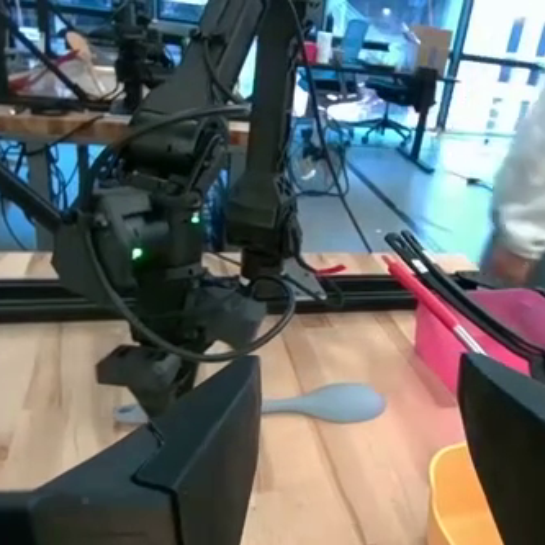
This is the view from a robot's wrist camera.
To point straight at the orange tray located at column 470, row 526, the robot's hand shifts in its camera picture down.
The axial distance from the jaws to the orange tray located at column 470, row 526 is 25.5 cm.
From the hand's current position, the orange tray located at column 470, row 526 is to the right.
